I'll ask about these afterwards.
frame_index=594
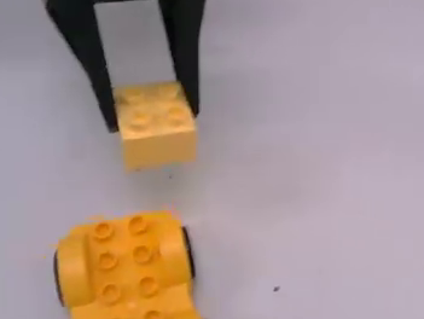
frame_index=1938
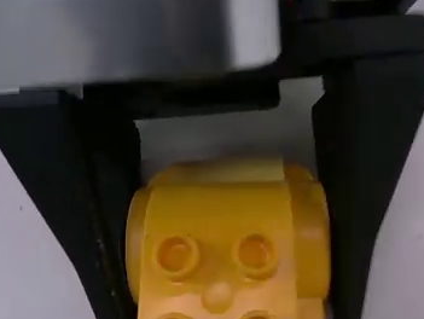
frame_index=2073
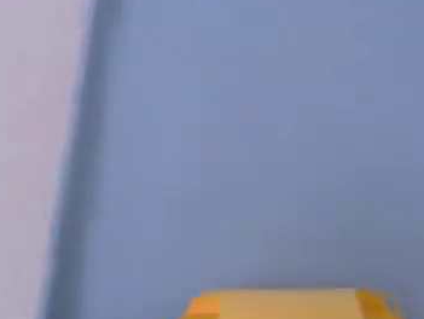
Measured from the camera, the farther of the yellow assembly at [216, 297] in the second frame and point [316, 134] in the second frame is point [316, 134] in the second frame.
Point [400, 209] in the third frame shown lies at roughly 14.2 centimeters from the camera.
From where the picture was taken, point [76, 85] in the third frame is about 18.0 centimeters away.
